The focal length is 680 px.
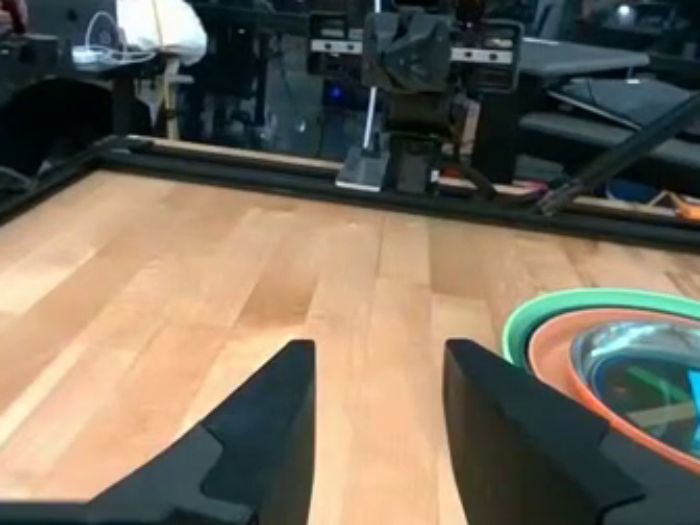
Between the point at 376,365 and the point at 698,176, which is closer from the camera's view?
the point at 376,365

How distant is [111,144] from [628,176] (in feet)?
2.334

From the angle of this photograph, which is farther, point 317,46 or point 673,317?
point 317,46

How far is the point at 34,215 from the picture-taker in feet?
2.070

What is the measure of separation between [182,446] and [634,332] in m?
0.445

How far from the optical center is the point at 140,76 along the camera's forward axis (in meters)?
2.391

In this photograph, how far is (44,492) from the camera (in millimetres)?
318

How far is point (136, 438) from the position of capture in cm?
36.4

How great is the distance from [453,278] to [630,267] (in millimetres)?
209

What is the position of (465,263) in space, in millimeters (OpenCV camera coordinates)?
(111, 1, 663)

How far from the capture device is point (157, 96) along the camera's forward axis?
8.486ft

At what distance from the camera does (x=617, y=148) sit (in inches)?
30.47

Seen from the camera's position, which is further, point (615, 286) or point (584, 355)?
point (615, 286)

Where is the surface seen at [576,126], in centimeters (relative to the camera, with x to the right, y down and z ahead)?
(35.4, -21.5, 107.5)

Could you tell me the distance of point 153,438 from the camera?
365 millimetres

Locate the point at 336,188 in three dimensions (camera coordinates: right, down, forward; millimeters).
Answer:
(-16, -85, 776)

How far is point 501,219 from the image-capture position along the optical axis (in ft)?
2.538

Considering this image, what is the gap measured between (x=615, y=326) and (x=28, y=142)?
97.74 inches

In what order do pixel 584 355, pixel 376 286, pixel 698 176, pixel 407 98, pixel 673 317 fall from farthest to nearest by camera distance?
1. pixel 698 176
2. pixel 407 98
3. pixel 376 286
4. pixel 673 317
5. pixel 584 355

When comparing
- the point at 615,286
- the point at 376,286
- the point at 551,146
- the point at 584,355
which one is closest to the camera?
the point at 584,355

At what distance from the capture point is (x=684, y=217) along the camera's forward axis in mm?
822

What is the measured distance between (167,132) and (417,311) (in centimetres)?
227.9

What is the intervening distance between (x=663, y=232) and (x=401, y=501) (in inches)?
21.97
